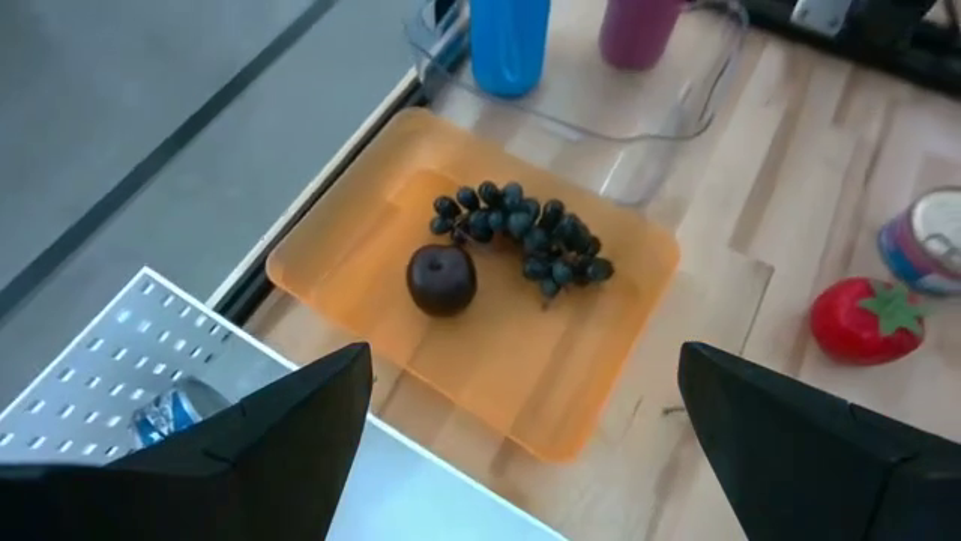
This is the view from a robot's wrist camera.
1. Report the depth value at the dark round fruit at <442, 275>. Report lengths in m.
~0.362 m
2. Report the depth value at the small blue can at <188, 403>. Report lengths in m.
~0.287 m
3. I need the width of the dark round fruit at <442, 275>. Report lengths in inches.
~2.0 in
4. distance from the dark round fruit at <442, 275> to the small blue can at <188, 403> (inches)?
~7.1 in
